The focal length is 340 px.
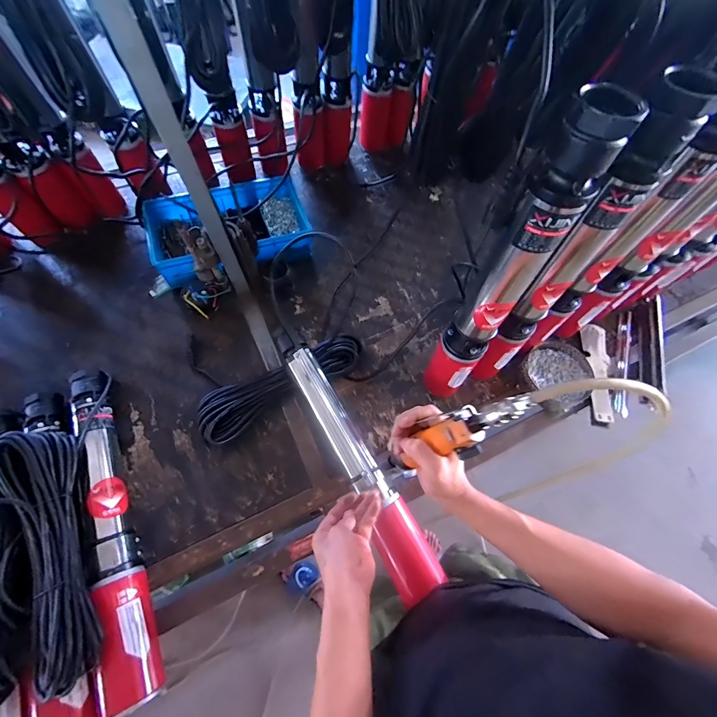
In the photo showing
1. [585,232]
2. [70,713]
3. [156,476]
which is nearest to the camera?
[585,232]

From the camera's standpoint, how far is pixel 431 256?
0.90 m

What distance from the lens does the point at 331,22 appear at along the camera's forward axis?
56.3 centimetres

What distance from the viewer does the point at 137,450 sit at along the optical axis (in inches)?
25.55

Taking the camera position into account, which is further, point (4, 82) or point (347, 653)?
point (4, 82)

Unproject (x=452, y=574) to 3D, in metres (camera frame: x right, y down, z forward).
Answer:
(0.159, 0.365, 0.580)

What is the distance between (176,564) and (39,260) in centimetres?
78.2

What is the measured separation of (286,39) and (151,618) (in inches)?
35.78

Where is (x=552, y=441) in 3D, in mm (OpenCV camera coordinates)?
(921, 393, 1632)

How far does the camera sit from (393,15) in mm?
564

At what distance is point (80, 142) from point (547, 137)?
0.94 meters

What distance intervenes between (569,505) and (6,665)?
6.296ft

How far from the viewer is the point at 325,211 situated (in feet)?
3.13

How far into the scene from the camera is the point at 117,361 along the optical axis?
0.72 m

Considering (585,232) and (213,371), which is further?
(213,371)

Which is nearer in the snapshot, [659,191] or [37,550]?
[659,191]

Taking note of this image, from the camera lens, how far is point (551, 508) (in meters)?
1.67

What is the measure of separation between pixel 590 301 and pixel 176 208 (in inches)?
36.59

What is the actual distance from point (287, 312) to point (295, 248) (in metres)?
0.20

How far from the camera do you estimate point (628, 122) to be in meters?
0.26

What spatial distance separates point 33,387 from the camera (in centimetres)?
70.2

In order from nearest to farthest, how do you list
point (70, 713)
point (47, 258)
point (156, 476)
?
1. point (70, 713)
2. point (156, 476)
3. point (47, 258)

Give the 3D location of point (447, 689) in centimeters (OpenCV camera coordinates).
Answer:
(8.3, 30.5, 31.8)
